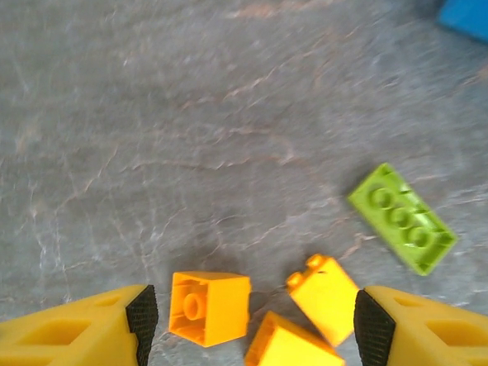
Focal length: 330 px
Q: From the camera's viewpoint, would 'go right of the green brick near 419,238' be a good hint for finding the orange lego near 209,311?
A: no
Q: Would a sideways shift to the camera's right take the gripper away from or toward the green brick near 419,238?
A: toward
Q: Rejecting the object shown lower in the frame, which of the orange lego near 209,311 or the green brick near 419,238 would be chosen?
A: the green brick
